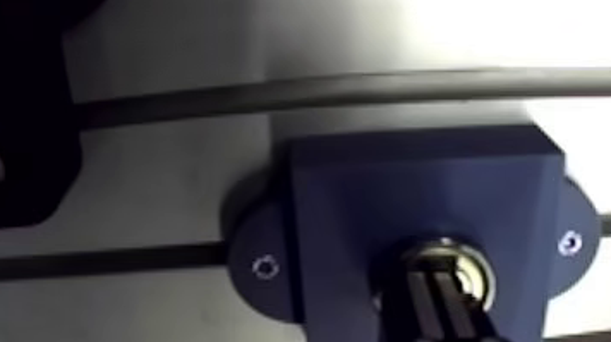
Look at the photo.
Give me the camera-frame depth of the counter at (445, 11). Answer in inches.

7.0in

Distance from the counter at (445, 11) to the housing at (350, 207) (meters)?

0.061m

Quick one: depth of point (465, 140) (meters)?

0.180m

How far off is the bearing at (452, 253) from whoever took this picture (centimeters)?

17.4cm

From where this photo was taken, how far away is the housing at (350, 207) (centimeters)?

17.4cm

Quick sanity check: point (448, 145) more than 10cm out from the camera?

yep

